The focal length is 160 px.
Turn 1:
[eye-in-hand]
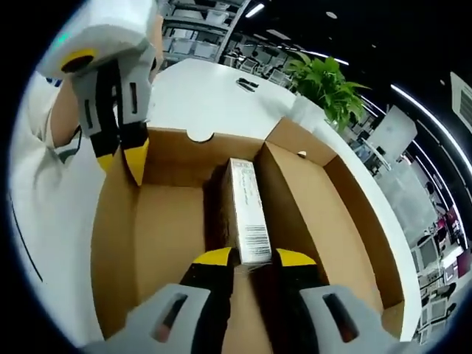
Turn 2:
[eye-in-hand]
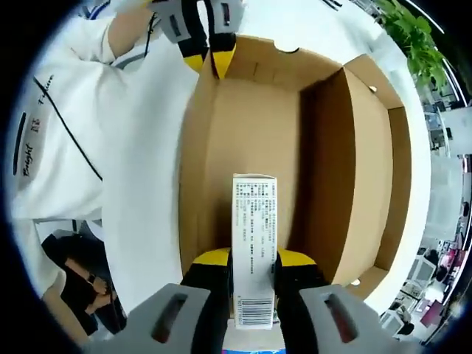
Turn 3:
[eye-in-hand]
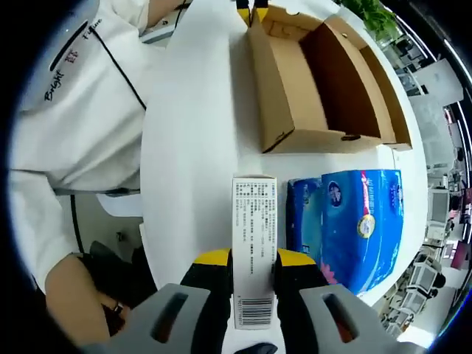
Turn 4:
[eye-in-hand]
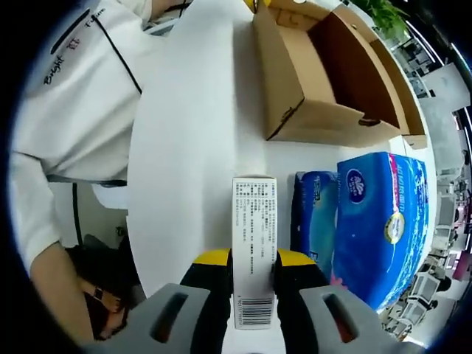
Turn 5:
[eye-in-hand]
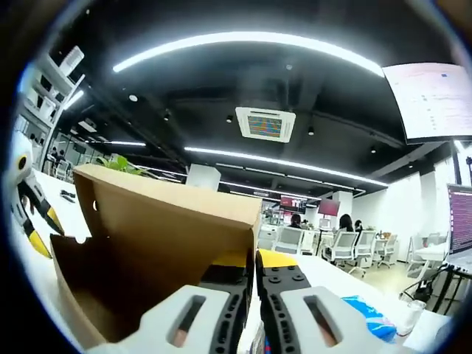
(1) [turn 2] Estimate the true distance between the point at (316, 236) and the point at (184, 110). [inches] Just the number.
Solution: 10
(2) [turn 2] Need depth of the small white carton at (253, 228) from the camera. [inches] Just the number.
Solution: 4
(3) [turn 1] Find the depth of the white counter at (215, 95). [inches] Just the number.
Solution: 19
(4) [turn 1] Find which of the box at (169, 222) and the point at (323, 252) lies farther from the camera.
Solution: box at (169, 222)
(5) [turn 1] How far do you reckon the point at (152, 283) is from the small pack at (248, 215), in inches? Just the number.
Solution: 5
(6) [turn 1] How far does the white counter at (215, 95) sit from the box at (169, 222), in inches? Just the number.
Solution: 19
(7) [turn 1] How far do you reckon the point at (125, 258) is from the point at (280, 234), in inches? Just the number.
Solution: 6
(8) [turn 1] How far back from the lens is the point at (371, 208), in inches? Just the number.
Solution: 7
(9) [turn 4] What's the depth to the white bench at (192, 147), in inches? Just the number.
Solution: 6
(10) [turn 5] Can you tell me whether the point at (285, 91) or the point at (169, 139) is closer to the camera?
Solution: point at (285, 91)
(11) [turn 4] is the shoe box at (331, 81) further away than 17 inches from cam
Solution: No
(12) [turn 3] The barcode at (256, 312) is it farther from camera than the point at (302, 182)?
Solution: No
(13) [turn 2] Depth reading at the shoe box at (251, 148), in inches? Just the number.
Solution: 8
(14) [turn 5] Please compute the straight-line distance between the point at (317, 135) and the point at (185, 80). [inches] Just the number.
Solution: 100
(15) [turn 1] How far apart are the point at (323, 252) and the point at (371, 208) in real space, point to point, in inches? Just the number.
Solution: 6
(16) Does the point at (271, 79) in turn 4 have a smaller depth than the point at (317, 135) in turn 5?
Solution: Yes
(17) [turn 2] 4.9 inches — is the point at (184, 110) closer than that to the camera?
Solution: No
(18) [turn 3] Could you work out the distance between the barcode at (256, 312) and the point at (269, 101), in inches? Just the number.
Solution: 8
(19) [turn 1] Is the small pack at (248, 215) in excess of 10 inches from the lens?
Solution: No
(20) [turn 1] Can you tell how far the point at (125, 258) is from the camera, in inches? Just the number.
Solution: 4
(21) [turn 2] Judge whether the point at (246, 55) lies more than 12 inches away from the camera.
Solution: No
